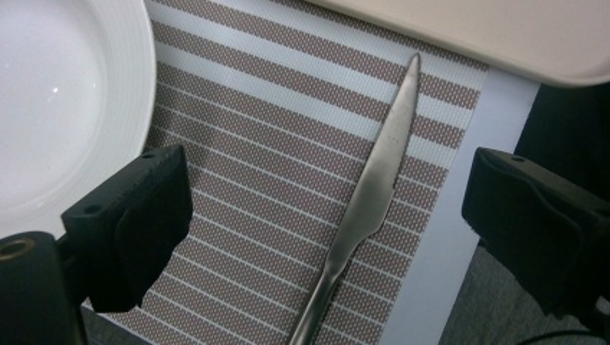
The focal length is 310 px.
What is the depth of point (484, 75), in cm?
16.7
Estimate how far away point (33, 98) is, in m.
0.194
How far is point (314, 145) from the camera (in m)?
0.175
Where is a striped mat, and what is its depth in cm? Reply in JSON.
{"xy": [274, 216], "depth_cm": 17.6}
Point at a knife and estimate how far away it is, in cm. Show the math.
Pixel: (374, 194)
Edges: (351, 198), (386, 213)
Size in the image = sqrt((386 - 351)^2 + (213 - 198)^2) = 38 px
Actual size ≈ 2.0 cm
Distance = focal length * actual size / size in the image = 310 * 2.0 / 38 = 16.3 cm
